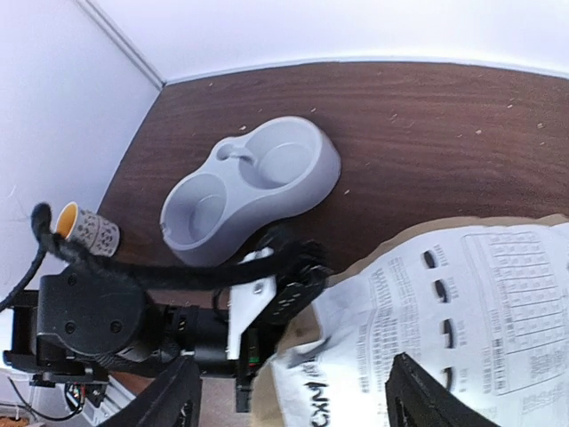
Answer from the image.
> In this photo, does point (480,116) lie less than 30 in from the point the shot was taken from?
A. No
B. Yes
B.
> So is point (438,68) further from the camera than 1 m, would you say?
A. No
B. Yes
A.
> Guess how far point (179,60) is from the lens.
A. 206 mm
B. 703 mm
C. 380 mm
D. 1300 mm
B.
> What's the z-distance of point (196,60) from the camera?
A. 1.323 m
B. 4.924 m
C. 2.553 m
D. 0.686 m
D.
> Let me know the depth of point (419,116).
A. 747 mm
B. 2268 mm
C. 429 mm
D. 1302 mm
C.
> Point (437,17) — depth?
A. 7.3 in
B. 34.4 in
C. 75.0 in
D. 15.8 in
D.
